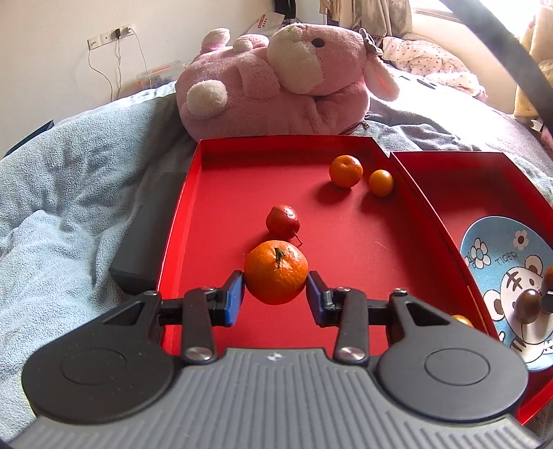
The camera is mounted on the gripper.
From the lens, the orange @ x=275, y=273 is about 136 millimeters away.
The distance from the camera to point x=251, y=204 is 278 millimeters.
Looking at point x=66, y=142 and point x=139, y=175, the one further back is point x=139, y=175.
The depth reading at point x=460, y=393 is 38 millimeters.
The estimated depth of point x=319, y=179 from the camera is 310 millimeters.
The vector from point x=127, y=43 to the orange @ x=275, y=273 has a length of 1959 millimeters.
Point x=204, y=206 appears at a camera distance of 276 millimeters.
